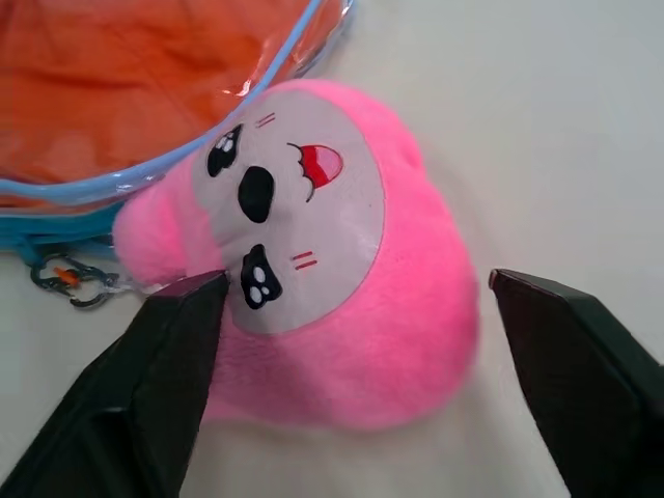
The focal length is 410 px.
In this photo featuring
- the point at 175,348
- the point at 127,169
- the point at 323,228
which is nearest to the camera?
the point at 175,348

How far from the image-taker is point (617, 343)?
64 mm

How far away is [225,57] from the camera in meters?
0.17

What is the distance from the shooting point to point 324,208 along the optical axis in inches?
3.77

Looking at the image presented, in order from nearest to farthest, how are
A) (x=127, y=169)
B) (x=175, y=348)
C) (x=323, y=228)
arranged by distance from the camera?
(x=175, y=348), (x=323, y=228), (x=127, y=169)

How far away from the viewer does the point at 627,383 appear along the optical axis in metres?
0.06

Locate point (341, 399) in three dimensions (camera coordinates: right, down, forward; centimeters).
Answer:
(0.3, 3.4, 9.2)

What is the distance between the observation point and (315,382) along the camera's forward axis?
0.09 m

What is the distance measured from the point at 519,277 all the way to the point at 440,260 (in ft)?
0.06

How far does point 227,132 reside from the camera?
118 mm

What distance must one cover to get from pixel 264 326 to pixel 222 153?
51mm

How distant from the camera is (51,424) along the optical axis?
0.185 feet

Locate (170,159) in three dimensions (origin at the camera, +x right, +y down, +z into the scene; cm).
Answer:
(-5.3, -3.0, 13.7)

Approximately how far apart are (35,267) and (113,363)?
0.12m

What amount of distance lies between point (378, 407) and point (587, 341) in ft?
0.15

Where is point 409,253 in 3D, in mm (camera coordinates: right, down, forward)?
(19, 1, 94)

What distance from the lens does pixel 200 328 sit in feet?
0.26

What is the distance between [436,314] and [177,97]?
132 millimetres

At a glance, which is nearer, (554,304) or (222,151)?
(554,304)

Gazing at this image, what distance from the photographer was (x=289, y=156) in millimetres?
104
